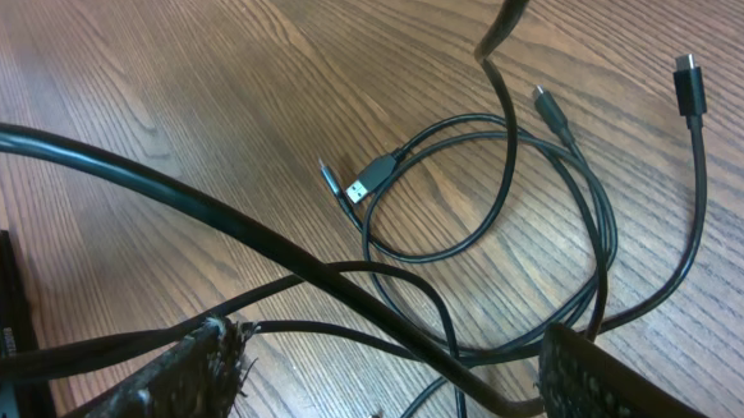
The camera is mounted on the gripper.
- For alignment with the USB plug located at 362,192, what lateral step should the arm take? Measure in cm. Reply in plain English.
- The lateral move that lines the hand up with the USB plug located at 362,192 is 2.5 cm to the left.
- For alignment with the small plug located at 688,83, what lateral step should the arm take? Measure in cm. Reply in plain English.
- The lateral move that lines the hand up with the small plug located at 688,83 is 15.5 cm to the right.
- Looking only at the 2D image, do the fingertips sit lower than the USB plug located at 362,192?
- Yes.
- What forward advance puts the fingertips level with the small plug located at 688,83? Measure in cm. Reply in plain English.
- To be level with the small plug located at 688,83, the gripper must still advance 15.3 cm.
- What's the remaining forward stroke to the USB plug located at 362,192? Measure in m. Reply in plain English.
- Projected onto the approach axis, the distance from the fingertips to the USB plug located at 362,192 comes to 0.191 m.
